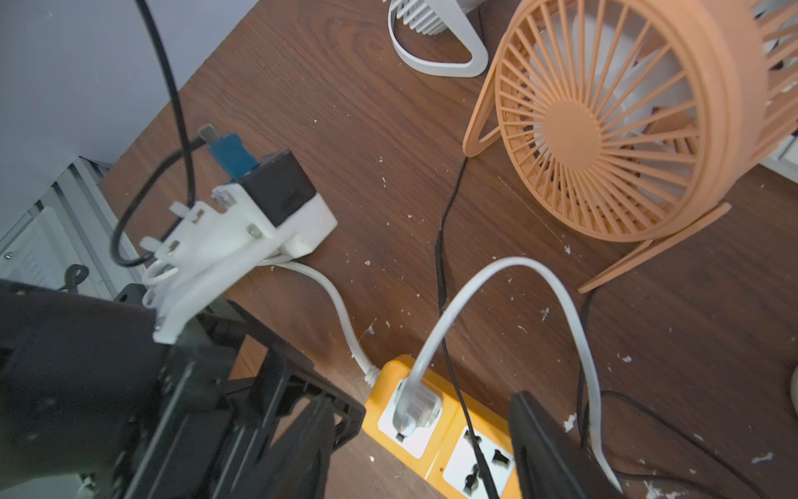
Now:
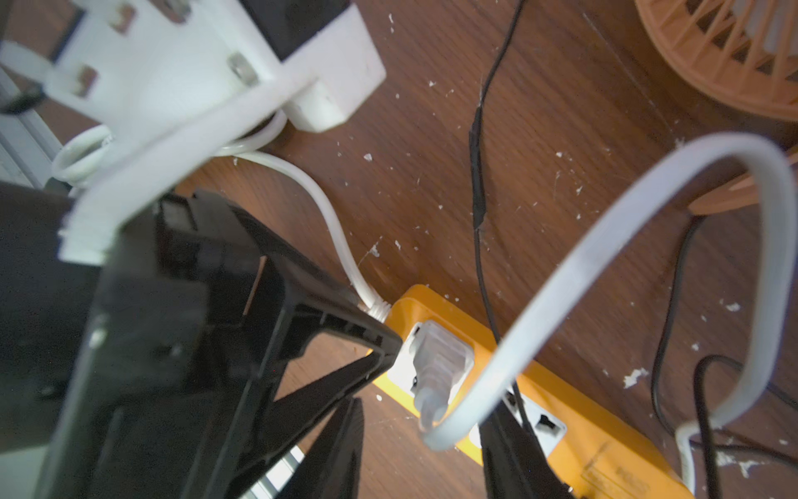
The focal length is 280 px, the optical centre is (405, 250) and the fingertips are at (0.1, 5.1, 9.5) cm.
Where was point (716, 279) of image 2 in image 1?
[611, 338]
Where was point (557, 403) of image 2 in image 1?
[505, 438]
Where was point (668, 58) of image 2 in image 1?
[543, 204]
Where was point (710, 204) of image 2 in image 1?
[594, 287]
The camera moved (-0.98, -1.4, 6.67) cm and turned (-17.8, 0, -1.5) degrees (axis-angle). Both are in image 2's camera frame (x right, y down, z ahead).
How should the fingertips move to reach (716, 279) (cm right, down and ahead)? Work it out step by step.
In image 1: (611, 338)
Lens distortion: small
Without the rotation = (611, 338) rotated by (17.8, 0, 1.5) degrees = (600, 253)
Shift in x = 600 - 716 = -116 px
Pixels from centre = 600 - 405 = 195 px
Depth = (focal length × move right - pixels from centre × move ahead) / shift = (280 × (-0.98) - 195 × 6.67) / (-116) = (-274.4 - 1300.65) / (-116) = -1575.05 / (-116) = 13.6 cm
Right of the camera = (x - centre x) × depth / focal length = (716 - 405) × 13.6 / 280 = 15.1 cm
Down from the camera = (y - centre y) × depth / focal length = (279 - 250) × 13.6 / 280 = 1.4 cm
From the fingertips = (right, down, depth) - fingertips = (15.1, 1.4, 13.6) - (0.1, 5.1, 9.5) = (15.0, -3.7, 4.1) cm
Would the fingertips close on that exact spot? no
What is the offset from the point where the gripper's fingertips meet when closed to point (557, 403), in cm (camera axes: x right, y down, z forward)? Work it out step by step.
In image 1: (505, 438)
Lens distortion: small
Without the rotation = (505, 438) rotated by (17.8, 0, 1.5) degrees = (488, 333)
Shift in y = 333 - 403 = -70 px
Pixels from centre = 333 - 250 = 83 px
Depth = (focal length × move down - pixels from centre × move ahead) / shift = (280 × (-1.4) - 83 × 6.67) / (-70) = (-392 - 553.61) / (-70) = -945.61 / (-70) = 13.5 cm
Right of the camera ≈ 7.3 cm
Down from the camera ≈ 6.9 cm
From the fingertips = (right, down, depth) - fingertips = (7.3, 6.9, 13.5) - (0.1, 5.1, 9.5) = (7.2, 1.8, 4.0) cm
Would the fingertips close on that exact spot? no
